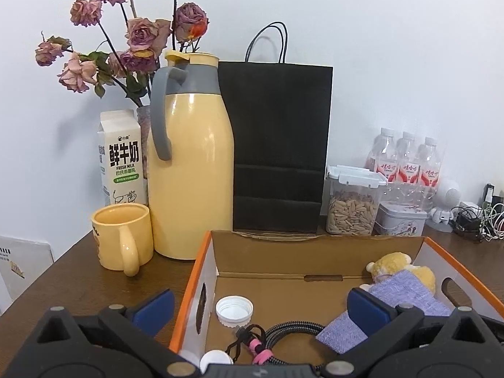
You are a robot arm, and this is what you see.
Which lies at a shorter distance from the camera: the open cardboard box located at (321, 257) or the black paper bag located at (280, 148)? open cardboard box
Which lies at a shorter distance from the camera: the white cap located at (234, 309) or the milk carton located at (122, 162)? white cap
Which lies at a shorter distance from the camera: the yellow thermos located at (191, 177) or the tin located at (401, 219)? yellow thermos
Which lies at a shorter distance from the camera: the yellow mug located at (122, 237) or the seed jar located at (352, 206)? yellow mug
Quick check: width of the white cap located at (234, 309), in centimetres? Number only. 4.1
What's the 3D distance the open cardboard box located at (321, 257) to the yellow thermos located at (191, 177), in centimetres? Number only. 21.4
